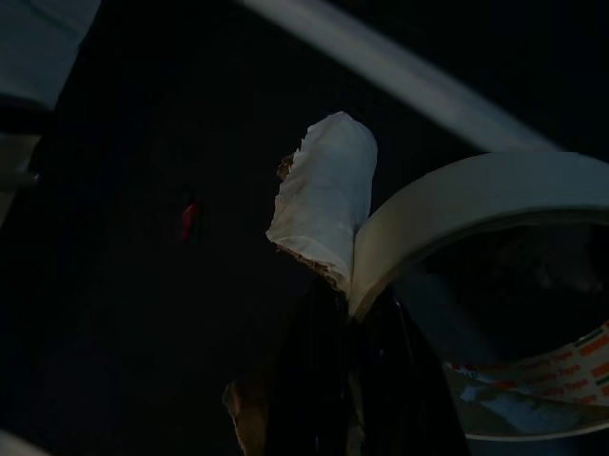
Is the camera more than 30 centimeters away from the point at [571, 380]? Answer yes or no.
No
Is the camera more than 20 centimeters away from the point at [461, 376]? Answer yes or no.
No
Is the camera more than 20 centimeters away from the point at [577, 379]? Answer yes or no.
No
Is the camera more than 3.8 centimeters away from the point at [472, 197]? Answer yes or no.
Yes
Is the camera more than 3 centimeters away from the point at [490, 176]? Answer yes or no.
Yes
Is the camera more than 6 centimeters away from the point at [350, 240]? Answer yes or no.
Yes
